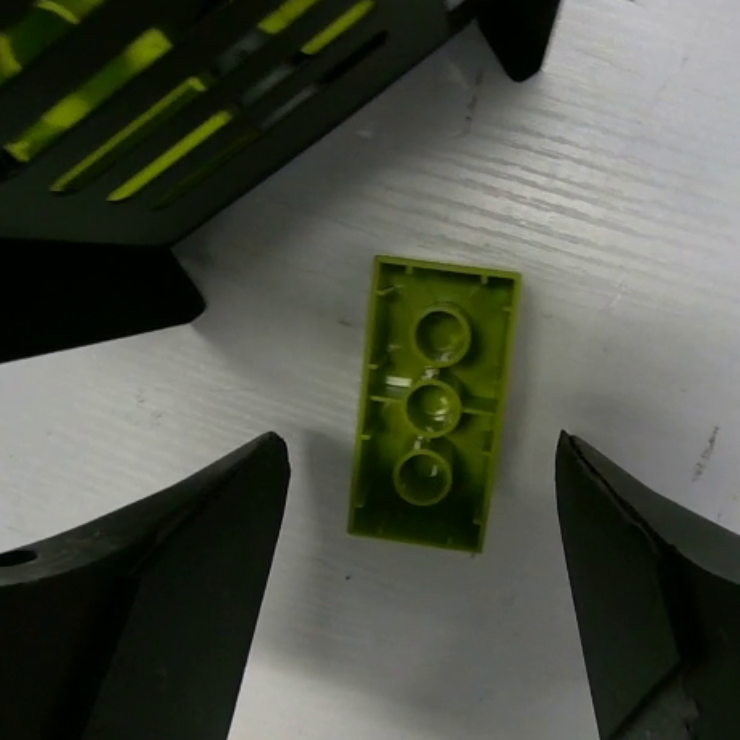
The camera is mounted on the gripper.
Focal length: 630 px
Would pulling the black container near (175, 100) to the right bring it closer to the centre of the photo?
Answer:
yes
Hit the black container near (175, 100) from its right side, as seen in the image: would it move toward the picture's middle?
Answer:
no
